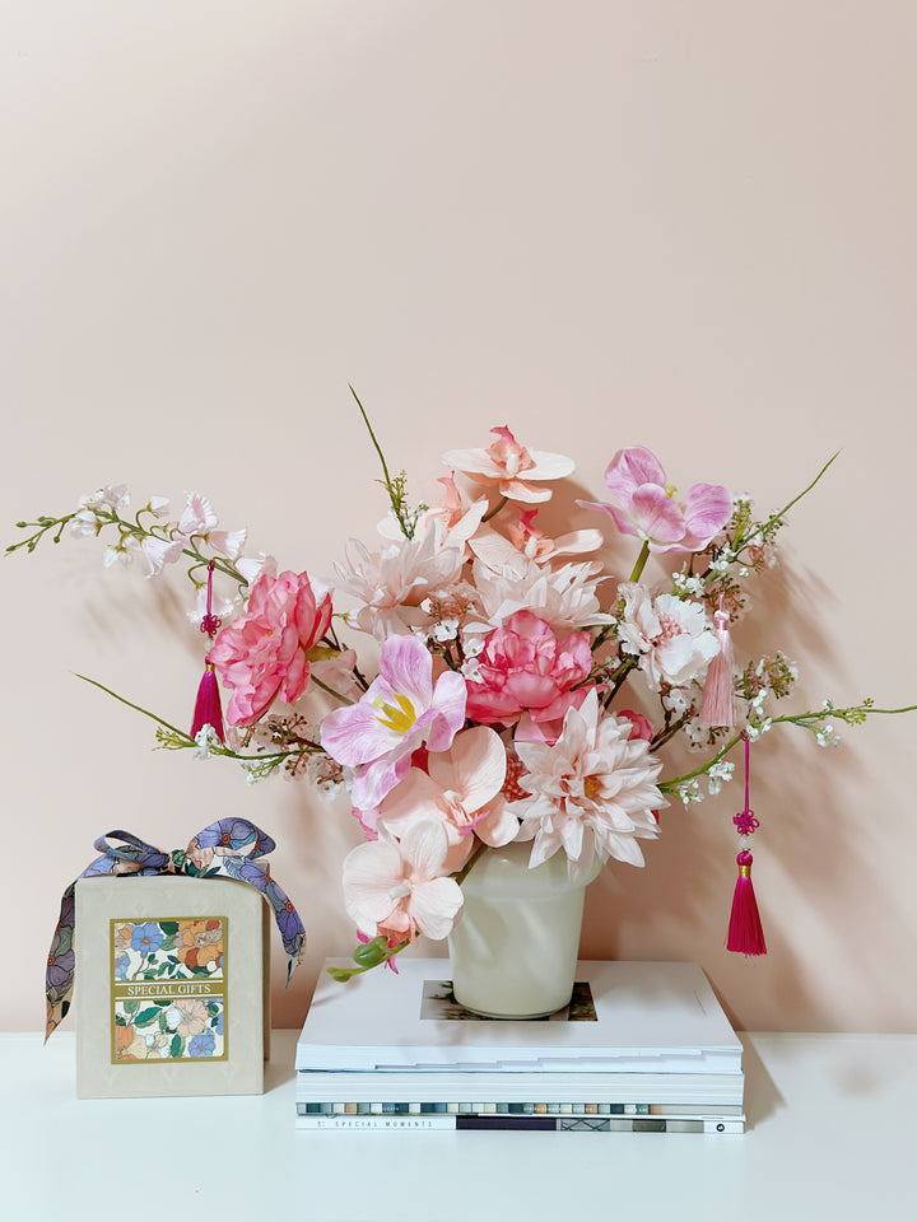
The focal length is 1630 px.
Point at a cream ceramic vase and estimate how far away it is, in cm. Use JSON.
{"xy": [517, 934], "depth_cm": 104.6}
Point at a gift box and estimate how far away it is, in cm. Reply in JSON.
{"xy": [171, 965], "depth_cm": 106.7}
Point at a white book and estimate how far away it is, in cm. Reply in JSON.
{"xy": [521, 1088], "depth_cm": 102.6}
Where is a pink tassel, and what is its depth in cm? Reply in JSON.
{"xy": [209, 676], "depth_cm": 110.8}
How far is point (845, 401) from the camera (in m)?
1.16
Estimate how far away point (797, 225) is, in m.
1.15
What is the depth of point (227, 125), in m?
1.15
